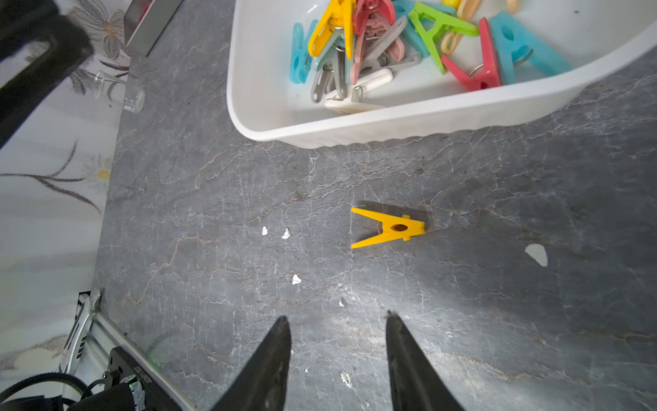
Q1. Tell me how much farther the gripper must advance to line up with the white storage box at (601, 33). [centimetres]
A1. 9.0 centimetres

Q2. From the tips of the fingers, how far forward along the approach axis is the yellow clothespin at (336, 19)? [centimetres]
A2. 14.0 centimetres

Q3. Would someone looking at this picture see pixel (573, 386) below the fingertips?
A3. yes

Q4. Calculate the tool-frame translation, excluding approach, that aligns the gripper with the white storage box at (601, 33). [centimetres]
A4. 14.6 centimetres right and 10.7 centimetres up

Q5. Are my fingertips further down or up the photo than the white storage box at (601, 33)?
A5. down

